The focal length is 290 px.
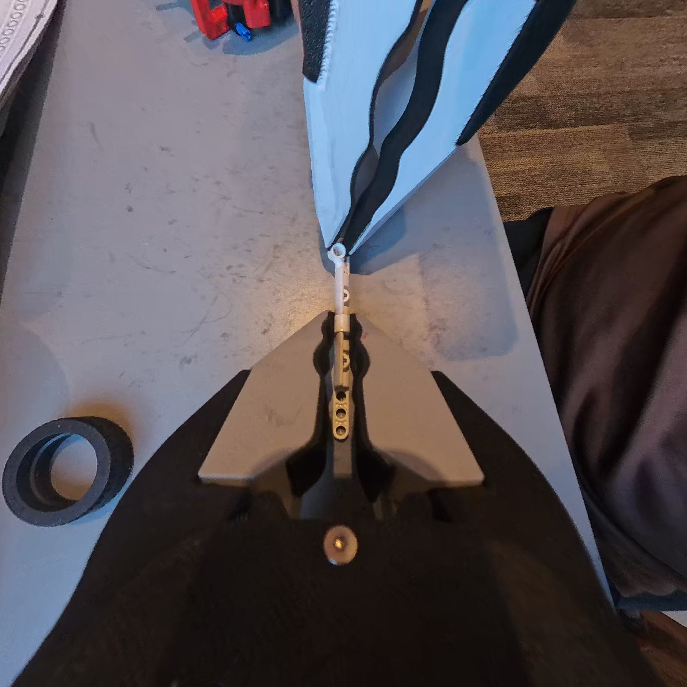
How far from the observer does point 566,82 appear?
109.4cm

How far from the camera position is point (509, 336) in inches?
6.26

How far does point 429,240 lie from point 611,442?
17.7 centimetres

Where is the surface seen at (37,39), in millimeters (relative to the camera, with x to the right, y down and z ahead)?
(-177, -176, 167)

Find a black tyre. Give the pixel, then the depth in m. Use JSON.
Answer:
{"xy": [67, 470], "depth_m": 0.132}

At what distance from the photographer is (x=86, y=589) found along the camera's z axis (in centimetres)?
4.8

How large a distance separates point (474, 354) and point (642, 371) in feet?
0.368

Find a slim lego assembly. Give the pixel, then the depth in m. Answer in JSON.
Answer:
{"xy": [341, 356], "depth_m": 0.139}

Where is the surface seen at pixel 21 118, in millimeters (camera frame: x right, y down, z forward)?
(-187, -130, 167)

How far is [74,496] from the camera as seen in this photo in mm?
130

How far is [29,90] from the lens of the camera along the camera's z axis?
17.1 centimetres

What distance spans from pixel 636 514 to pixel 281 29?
39.7cm

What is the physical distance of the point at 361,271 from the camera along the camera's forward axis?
0.161m

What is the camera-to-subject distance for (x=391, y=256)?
16.4 centimetres

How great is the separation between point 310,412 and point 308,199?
0.137 meters

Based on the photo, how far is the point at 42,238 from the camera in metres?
0.153

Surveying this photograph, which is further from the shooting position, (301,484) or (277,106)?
(277,106)

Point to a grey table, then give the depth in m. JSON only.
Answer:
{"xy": [149, 223], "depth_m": 0.159}

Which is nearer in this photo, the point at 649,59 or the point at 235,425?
the point at 235,425

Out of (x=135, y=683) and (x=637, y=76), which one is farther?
(x=637, y=76)
